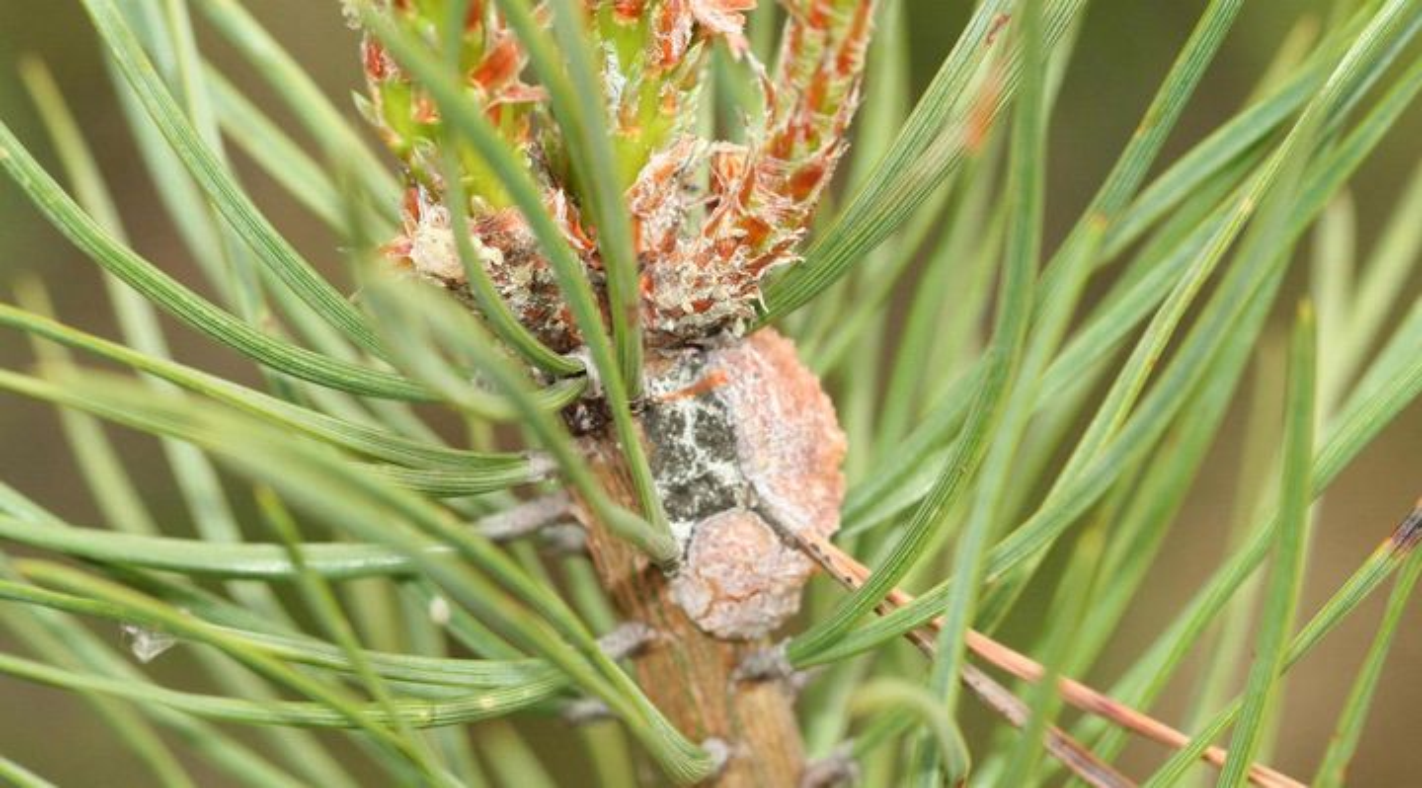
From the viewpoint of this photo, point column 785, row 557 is 14 centimeters away.
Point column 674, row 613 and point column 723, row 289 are 2 centimeters apart.
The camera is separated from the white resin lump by 13 centimeters.
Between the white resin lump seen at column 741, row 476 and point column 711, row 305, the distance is 1 centimeter.
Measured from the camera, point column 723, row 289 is 13 centimeters away.
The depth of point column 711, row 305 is 13 centimeters.
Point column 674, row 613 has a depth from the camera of 14 centimeters.
